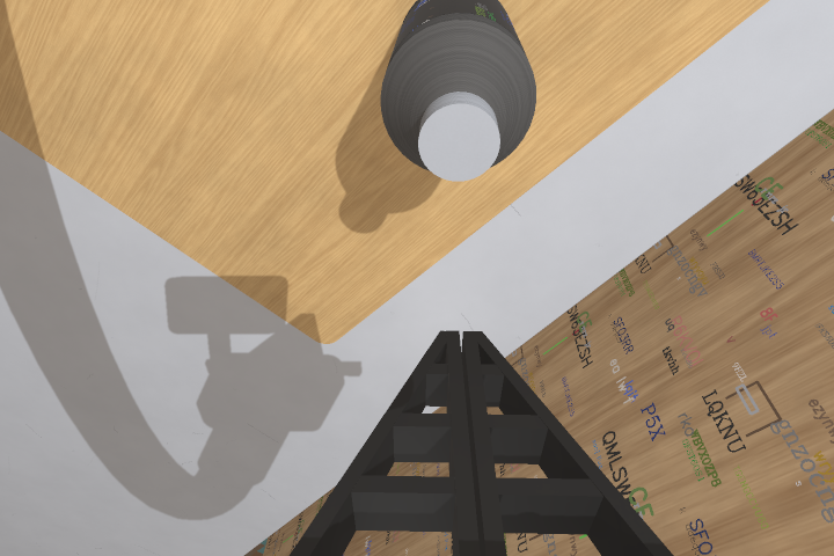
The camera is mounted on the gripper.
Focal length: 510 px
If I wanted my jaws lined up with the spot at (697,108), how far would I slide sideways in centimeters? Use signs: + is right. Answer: 16.0
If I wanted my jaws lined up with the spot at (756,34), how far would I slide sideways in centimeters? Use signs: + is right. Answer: 17.8
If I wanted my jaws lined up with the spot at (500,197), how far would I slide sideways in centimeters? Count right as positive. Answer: 4.7
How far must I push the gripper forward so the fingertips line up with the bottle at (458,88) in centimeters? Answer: 11.2
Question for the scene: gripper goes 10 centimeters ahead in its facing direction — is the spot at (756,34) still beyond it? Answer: yes
